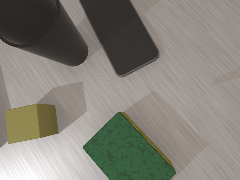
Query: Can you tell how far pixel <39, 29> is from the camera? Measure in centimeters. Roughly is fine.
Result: 22
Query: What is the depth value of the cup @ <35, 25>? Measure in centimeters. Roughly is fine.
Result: 21
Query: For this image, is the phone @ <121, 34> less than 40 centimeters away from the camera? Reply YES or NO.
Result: YES
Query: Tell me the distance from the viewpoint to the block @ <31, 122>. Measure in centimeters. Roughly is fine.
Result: 22
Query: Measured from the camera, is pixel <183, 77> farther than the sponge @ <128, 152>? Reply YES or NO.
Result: YES
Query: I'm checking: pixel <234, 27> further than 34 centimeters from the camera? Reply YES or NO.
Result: NO
